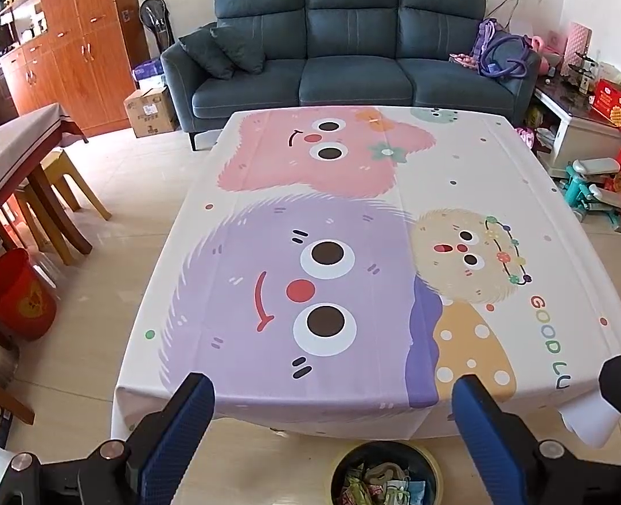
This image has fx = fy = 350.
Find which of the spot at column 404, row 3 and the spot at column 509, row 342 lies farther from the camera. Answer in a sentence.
The spot at column 404, row 3 is more distant.

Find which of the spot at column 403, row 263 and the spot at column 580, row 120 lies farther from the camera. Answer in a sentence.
The spot at column 580, row 120 is more distant.

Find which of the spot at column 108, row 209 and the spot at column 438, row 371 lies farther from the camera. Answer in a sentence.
The spot at column 108, row 209 is more distant.

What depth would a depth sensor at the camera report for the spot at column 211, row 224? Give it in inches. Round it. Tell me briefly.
Depth: 23 in.

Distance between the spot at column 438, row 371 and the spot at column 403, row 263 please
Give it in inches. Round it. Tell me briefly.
Approximately 7 in.

